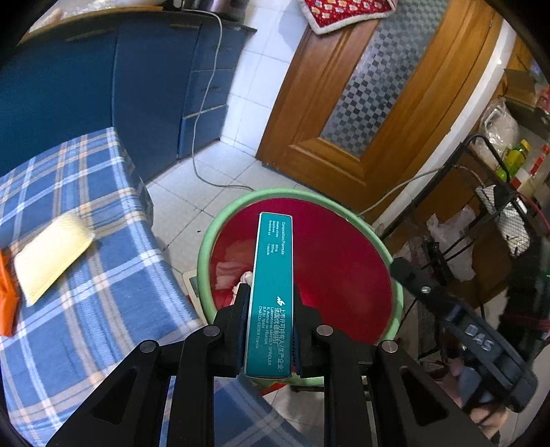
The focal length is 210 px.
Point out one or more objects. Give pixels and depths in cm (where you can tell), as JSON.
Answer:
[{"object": "red quilted mat", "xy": [343, 12]}, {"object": "wooden door", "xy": [361, 102], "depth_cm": 81.9}]

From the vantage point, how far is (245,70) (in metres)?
0.918

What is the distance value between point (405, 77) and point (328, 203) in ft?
3.121

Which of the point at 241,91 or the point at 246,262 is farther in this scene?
the point at 241,91

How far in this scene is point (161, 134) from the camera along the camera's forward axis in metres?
0.771

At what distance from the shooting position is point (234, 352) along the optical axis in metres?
0.072

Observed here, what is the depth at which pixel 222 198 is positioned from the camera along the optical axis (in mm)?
1006

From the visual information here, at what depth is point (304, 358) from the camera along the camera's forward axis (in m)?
0.070

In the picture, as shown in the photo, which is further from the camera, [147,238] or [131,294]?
[147,238]

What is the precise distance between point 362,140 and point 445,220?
753 millimetres

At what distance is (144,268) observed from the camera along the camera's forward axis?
0.477 feet

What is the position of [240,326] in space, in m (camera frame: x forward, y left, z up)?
(0.086, 0.013, -0.040)

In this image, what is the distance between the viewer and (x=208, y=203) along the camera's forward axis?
37.81 inches

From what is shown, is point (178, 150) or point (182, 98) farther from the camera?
point (178, 150)

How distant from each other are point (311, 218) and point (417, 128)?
3.169ft

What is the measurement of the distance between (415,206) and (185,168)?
106.0cm

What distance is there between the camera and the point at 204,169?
1.085 meters

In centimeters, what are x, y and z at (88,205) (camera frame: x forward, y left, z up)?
(15.5, 18.4, 3.0)
